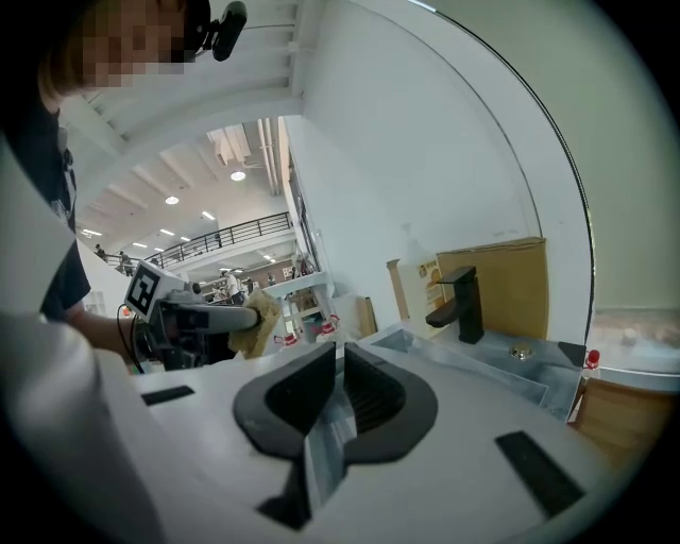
| depth diff the point at (290,218) - the black faucet at pixel (458,302) (m) | 5.15 |
| farther from viewpoint the point at (215,271) vs the point at (373,286) | point at (215,271) |
| range to the point at (243,244) (m) | 5.00 |
| viewer distance to the point at (291,230) (m) | 5.49 |
